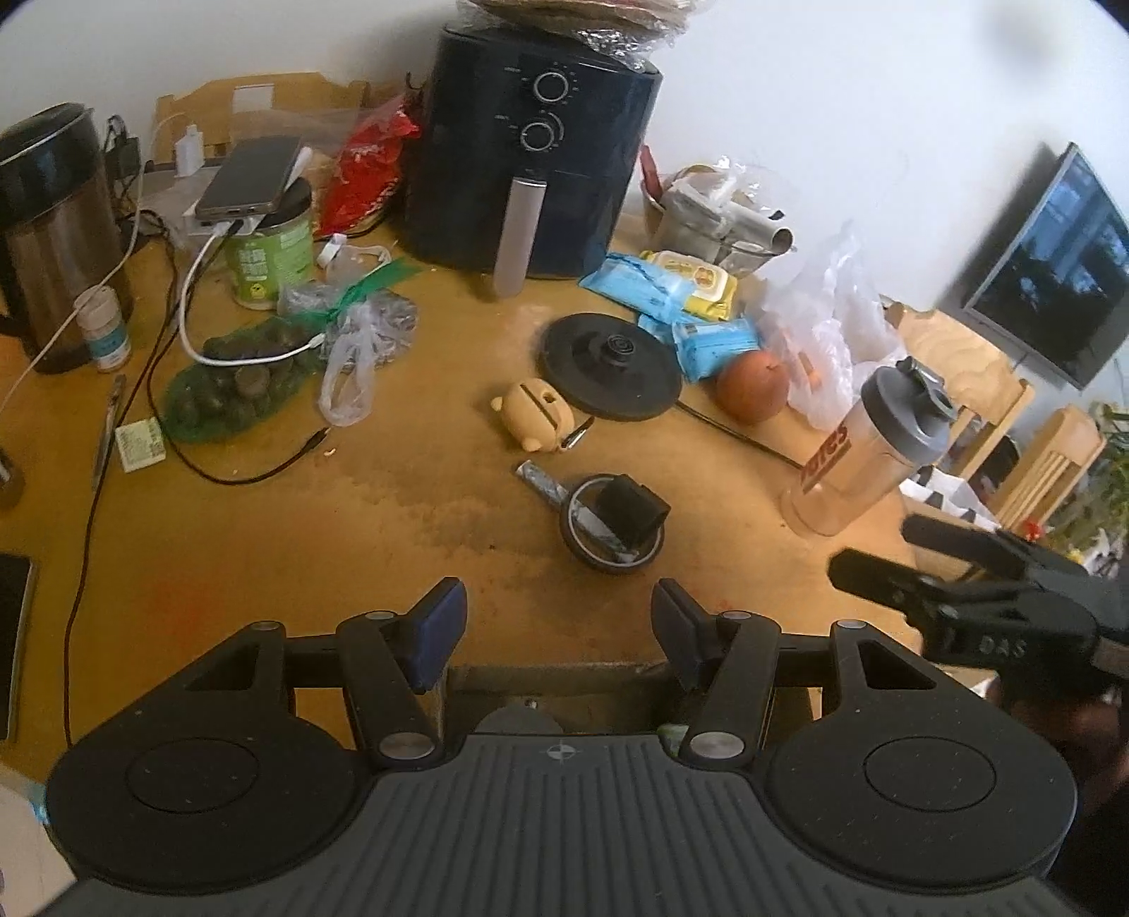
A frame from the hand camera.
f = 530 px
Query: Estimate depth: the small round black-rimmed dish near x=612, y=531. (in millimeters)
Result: 416
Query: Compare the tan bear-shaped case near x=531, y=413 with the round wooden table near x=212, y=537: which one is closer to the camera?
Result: round wooden table
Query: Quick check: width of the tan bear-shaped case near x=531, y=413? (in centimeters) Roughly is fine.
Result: 7
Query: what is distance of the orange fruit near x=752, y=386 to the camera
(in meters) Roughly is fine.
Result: 0.51
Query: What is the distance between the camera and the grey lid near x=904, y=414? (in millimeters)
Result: 342
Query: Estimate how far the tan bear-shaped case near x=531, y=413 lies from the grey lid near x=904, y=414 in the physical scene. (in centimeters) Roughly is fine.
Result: 30
